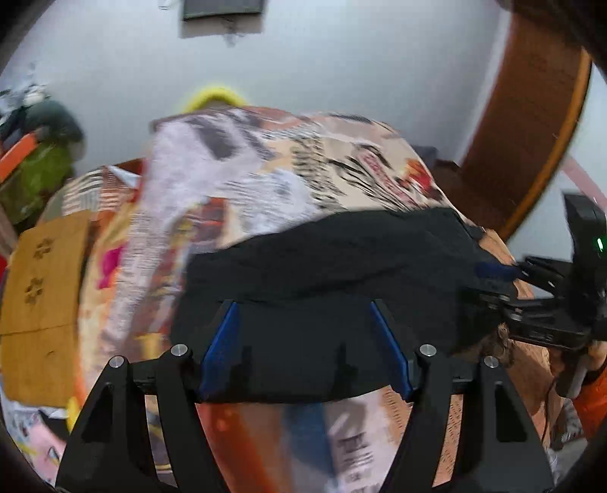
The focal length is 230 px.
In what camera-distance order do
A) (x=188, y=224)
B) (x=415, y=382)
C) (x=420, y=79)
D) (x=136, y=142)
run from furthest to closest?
1. (x=420, y=79)
2. (x=136, y=142)
3. (x=188, y=224)
4. (x=415, y=382)

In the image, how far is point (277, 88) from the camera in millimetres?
1060

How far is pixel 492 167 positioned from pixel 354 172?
1.785 meters

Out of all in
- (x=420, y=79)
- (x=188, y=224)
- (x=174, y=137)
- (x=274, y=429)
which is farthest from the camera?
(x=420, y=79)

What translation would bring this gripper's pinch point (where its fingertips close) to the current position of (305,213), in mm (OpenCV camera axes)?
(2, -85, 248)

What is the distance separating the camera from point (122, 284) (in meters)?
0.275

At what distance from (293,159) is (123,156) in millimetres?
1223

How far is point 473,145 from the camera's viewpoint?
154.8cm

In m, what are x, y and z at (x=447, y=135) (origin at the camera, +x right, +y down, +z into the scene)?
(1.238, -0.949, 1.585)

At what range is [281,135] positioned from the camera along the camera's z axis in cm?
51.3

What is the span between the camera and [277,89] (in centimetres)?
106.3

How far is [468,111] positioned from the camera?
1.398 meters

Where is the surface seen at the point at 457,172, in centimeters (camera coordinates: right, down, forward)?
(147.2, -69.1, 182.0)

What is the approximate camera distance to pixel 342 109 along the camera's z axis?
1.260 meters

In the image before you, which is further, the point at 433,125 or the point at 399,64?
the point at 433,125

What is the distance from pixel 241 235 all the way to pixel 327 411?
0.287m

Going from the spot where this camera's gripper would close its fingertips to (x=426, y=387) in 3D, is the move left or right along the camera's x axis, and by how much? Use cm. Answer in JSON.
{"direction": "right", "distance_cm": 3.7}

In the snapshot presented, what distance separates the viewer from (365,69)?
105.8cm

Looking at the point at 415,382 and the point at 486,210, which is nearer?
the point at 415,382

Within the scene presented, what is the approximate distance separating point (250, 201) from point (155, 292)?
0.225 meters

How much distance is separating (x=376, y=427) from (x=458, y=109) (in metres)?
2.148

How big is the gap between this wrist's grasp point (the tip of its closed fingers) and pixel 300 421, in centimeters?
15.1

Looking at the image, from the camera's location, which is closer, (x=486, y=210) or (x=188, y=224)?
(x=188, y=224)

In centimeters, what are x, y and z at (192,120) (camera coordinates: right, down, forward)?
(-25.7, -28.6, 43.5)

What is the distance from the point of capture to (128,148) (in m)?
0.985

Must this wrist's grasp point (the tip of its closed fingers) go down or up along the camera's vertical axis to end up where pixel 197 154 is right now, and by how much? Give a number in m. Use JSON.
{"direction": "up", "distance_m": 0.209}

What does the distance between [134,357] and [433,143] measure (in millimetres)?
2176
